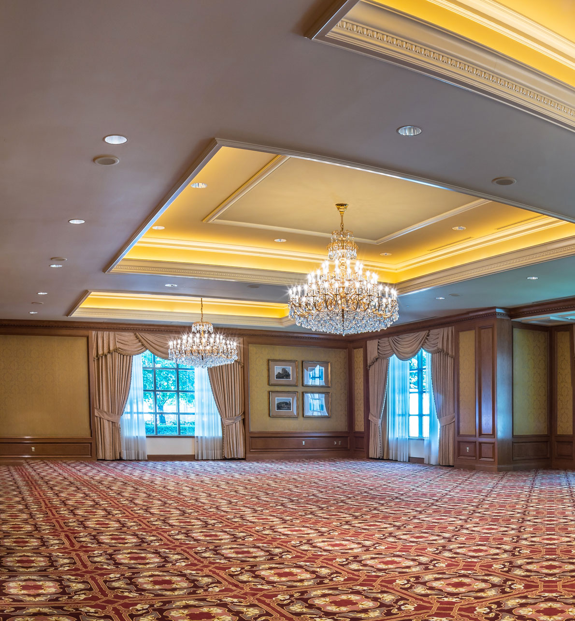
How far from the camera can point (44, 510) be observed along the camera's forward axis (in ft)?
21.9

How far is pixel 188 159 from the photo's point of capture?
193 inches

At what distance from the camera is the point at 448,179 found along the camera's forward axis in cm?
523

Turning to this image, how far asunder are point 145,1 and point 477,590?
3623mm

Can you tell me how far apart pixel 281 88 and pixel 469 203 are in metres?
4.52

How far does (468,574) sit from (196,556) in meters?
1.89

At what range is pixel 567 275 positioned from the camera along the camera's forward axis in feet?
29.4

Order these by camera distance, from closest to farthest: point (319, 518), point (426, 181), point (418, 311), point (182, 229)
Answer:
point (426, 181) → point (319, 518) → point (182, 229) → point (418, 311)

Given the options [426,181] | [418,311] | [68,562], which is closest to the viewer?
[68,562]

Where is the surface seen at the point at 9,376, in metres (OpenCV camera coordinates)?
(-5.70, 1.35, 13.21)

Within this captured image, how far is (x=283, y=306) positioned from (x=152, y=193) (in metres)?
8.59

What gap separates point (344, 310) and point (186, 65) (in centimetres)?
449

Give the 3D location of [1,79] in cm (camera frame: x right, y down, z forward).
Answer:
(-161, -130, 362)

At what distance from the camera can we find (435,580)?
3.99 metres

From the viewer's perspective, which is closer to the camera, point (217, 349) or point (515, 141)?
point (515, 141)

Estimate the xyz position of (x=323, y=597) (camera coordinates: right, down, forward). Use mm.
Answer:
(205, 1615, 3621)

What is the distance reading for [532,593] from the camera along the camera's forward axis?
370 centimetres

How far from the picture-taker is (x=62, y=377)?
44.3 feet

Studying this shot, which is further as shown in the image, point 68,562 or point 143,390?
point 143,390

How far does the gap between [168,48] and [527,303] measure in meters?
9.30

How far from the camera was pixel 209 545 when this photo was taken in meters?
5.04

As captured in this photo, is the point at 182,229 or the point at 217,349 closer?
the point at 182,229

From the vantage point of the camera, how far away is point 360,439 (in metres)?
15.4
